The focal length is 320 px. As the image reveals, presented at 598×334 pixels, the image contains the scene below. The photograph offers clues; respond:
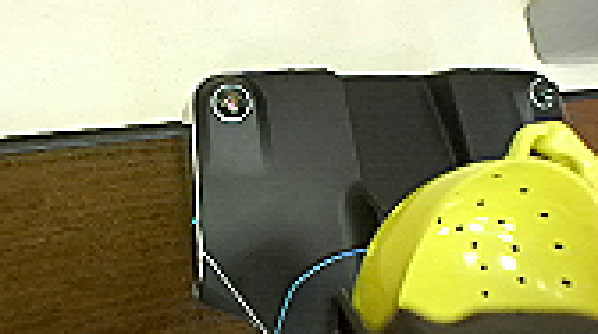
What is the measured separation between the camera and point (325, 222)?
0.433 m

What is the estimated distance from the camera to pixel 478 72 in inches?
22.37

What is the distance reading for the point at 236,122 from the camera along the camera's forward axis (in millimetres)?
447

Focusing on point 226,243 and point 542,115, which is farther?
point 542,115

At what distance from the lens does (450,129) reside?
1.800ft

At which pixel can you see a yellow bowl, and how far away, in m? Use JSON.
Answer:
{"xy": [500, 250], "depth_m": 0.156}

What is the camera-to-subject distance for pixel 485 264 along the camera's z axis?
155 mm

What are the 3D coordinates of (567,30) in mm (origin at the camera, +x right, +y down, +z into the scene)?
(754, -386, 904)

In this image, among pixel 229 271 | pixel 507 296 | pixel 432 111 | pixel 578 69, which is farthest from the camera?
pixel 578 69

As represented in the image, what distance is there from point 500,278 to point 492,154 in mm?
444

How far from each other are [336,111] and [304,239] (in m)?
0.195

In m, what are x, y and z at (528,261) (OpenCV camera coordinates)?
(0.108, 0.044, 0.152)

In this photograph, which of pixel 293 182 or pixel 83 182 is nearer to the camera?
pixel 293 182

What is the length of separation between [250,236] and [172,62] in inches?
18.68

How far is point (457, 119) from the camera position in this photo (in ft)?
1.770

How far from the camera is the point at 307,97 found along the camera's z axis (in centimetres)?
48.0

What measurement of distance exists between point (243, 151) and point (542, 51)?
1009 mm

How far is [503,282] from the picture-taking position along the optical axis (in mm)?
152
